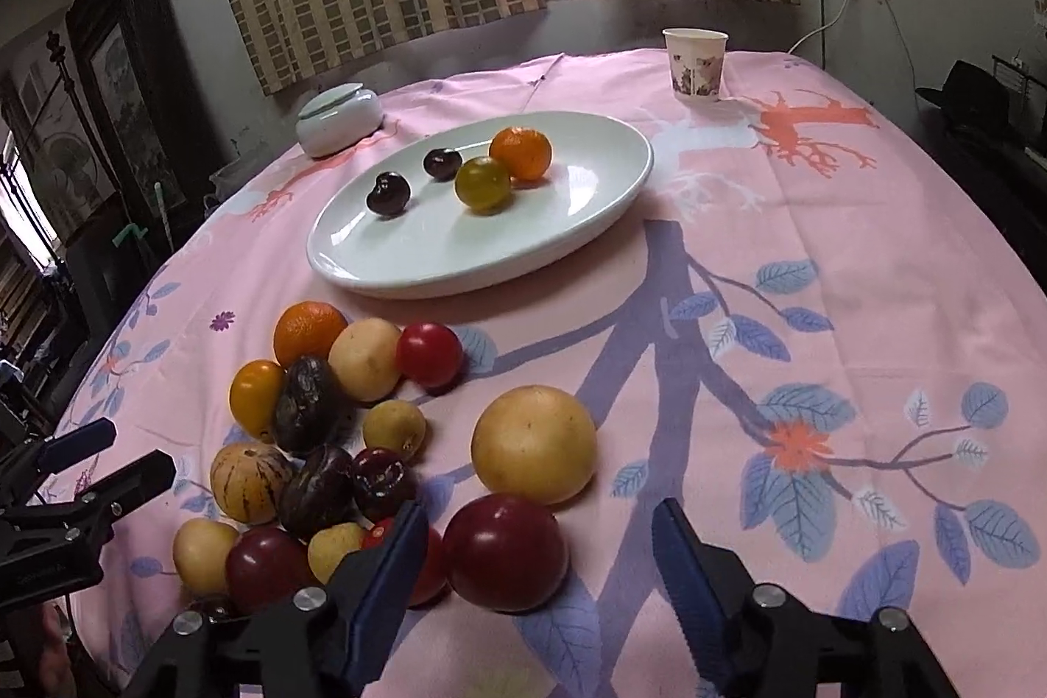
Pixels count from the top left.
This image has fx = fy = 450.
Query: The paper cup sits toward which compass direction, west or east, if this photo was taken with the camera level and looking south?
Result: west
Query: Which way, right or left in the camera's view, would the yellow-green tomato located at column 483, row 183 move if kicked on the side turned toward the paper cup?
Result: left
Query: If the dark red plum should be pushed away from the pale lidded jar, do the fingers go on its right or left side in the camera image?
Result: left
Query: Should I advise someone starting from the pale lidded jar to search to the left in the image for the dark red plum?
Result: no
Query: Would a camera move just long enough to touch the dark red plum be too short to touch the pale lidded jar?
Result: yes
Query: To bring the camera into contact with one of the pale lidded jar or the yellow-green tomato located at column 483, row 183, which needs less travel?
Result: the yellow-green tomato
